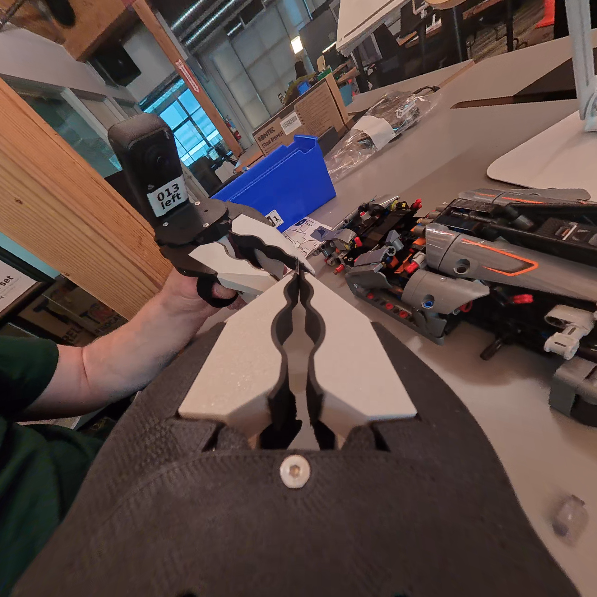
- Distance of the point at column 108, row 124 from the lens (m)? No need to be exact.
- About 3.74 meters.
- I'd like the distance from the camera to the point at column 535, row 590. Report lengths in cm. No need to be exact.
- About 4 centimeters.
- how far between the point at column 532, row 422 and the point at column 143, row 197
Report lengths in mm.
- About 308 millimeters.
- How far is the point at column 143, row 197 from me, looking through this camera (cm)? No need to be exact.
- About 22 centimeters.
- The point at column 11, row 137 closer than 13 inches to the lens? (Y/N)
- N.
